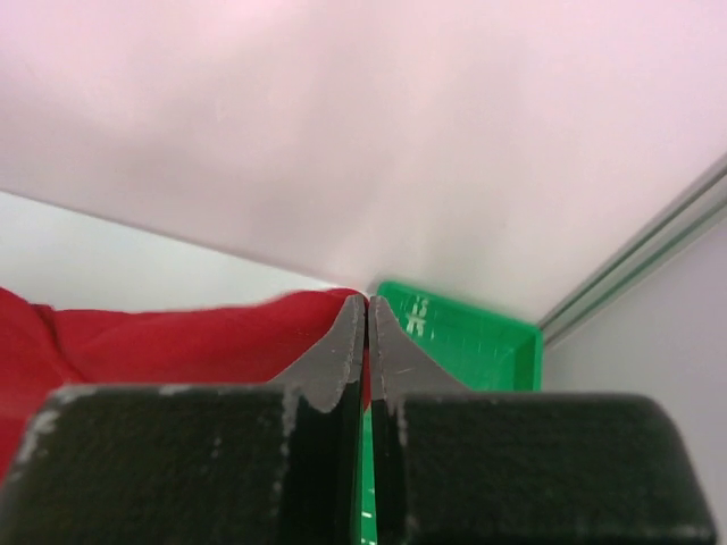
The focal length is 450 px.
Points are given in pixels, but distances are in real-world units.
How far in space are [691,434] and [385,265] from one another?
15.54 inches

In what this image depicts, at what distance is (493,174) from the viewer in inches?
18.14

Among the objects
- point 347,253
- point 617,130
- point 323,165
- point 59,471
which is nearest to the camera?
point 59,471

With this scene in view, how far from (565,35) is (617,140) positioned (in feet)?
0.386

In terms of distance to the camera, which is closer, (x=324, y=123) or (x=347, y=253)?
(x=324, y=123)

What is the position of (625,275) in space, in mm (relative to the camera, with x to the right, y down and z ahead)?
(303, 21, 528)

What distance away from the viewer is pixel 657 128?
38.4cm

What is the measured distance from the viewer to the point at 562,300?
629mm

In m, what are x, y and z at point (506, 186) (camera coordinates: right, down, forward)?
(0.141, -0.077, 0.471)

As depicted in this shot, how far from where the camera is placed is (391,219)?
552 millimetres

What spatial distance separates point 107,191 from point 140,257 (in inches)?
4.11

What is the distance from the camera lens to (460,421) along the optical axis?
0.124 feet

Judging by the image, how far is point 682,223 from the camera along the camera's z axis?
1.463ft

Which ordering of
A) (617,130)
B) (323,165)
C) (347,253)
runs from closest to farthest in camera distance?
1. (617,130)
2. (323,165)
3. (347,253)

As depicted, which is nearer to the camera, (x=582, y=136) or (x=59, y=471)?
(x=59, y=471)

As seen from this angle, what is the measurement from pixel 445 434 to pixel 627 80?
0.405 meters

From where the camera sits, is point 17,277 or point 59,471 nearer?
point 59,471

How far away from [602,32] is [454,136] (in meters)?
0.145

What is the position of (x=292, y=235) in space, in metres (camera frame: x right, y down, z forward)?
(-0.114, -0.033, 0.619)

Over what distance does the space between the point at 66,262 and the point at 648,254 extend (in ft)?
2.519

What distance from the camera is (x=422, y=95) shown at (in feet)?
1.313

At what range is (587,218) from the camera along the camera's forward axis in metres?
0.488

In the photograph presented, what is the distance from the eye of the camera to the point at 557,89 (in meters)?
0.371
